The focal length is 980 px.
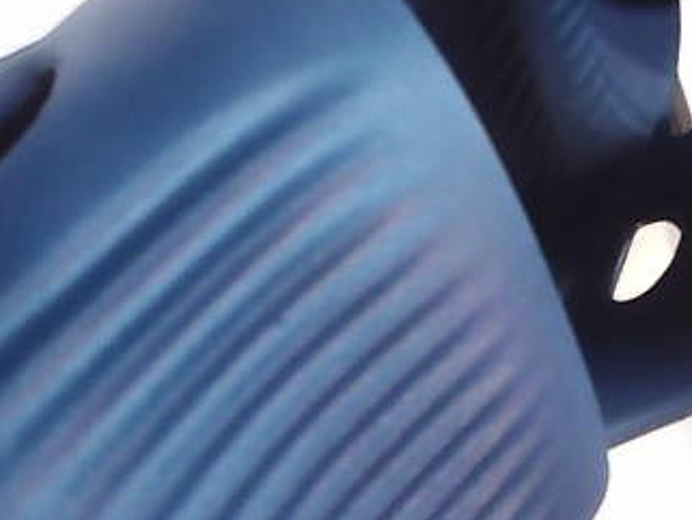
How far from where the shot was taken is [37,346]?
8.6cm

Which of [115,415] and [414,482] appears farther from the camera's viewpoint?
[414,482]

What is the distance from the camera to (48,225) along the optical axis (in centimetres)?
9.1

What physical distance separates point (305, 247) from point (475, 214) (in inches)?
0.94

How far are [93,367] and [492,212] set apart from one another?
2.08 inches

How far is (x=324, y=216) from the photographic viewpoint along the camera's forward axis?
10.6 cm

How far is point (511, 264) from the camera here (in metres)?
0.120

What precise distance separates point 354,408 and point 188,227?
0.090 ft

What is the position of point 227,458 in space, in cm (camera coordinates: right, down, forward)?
(-1.2, 2.0, 9.6)

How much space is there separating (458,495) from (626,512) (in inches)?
9.71

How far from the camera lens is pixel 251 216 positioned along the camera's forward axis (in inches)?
3.98

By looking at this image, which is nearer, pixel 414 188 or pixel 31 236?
pixel 31 236

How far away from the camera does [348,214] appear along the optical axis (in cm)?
10.8

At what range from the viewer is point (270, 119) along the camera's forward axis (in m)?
0.105

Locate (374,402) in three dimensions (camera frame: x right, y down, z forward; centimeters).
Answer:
(0.3, 1.6, 10.8)

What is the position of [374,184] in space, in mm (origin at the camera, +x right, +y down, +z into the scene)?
(3, -8, 110)

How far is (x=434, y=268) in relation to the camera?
11.4 cm

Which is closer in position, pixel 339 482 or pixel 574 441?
pixel 339 482

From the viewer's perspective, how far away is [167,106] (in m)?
0.101
